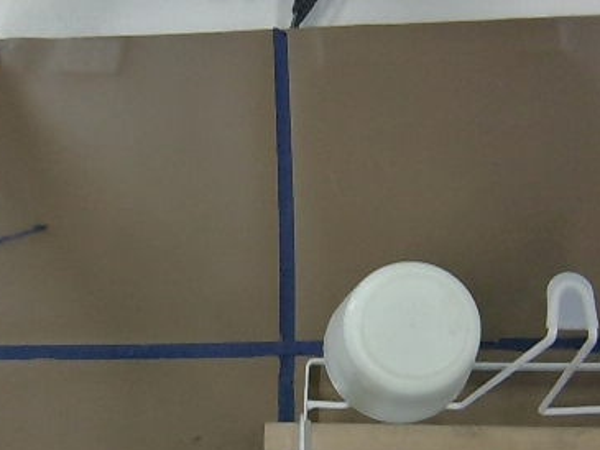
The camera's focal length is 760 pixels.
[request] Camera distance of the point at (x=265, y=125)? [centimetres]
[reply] 51.2 cm
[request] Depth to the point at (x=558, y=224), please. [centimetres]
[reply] 48.7 cm
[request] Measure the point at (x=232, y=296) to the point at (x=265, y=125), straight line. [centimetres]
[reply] 11.8 cm
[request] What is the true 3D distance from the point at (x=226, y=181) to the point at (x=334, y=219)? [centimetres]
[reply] 7.6 cm
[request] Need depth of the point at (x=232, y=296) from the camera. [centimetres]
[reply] 47.9 cm
